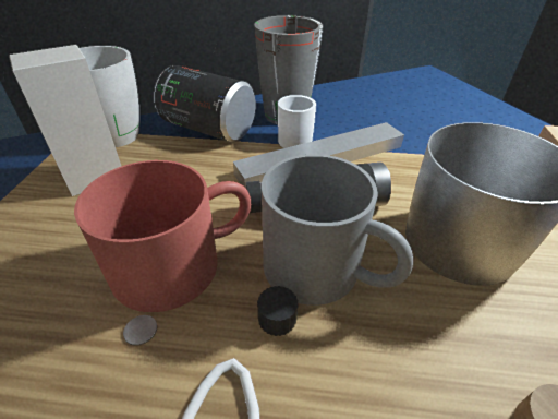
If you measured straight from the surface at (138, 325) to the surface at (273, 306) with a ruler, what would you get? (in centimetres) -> 10
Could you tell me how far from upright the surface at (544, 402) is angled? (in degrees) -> 90
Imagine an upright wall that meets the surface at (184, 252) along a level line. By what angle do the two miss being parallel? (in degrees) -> 0
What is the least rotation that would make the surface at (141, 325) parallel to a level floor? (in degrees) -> 0
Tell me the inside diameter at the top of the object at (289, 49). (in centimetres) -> 7
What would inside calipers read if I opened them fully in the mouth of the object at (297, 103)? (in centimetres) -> 4
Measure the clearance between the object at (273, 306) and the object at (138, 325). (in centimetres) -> 7
